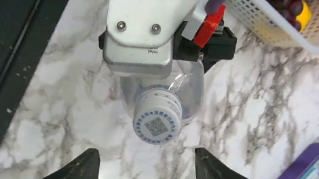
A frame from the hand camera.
Taken left-right from the claw, the whitish cap at (156, 122) is located 0.2 inches to the right.
Looking down the gripper's axis, the fingertips are behind the whitish cap at (156, 122) by 0.8 inches.
